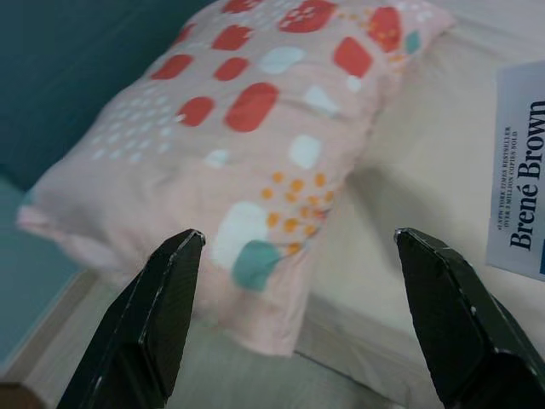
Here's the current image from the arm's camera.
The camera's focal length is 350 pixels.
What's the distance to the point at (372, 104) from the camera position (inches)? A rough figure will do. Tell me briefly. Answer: 18 inches or so.
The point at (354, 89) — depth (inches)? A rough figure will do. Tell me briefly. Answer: It's about 17 inches away.
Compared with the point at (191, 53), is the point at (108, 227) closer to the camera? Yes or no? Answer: Yes.
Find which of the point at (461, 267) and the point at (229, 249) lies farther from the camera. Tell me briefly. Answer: That's the point at (229, 249).
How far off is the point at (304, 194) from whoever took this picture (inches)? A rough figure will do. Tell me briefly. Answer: The point at (304, 194) sits about 15 inches away.
